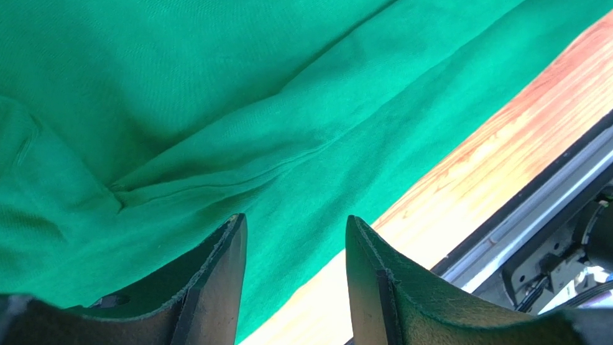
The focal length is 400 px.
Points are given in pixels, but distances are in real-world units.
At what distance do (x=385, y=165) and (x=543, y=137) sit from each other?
150 millimetres

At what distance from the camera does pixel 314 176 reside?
0.647ft

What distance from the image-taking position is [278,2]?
168mm

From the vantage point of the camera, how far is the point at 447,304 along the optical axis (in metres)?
0.073

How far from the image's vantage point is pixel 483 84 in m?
0.231

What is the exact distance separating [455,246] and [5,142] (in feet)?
0.853

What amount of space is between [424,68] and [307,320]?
0.153m

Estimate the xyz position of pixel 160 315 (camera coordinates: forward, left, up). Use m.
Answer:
(0.060, 0.022, -0.022)

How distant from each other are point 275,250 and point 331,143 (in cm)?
6.0

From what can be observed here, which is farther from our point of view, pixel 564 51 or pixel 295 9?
pixel 564 51

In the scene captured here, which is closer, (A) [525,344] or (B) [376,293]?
(A) [525,344]

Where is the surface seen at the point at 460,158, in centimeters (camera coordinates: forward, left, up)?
(25.4, -9.7, 0.9)

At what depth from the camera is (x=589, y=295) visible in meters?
0.367

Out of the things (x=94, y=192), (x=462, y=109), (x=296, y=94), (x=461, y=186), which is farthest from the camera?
(x=461, y=186)

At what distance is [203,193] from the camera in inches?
6.62

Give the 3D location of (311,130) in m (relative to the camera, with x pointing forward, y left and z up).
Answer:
(0.180, -0.002, 0.019)

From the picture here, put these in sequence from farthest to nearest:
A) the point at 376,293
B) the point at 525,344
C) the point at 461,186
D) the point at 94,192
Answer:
the point at 461,186, the point at 94,192, the point at 376,293, the point at 525,344

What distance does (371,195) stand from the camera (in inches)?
8.49

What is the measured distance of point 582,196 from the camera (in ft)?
1.085

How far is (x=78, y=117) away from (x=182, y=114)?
0.124ft

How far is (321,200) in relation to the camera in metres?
0.204

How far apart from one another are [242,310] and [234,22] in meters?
0.136

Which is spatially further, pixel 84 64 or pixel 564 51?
pixel 564 51
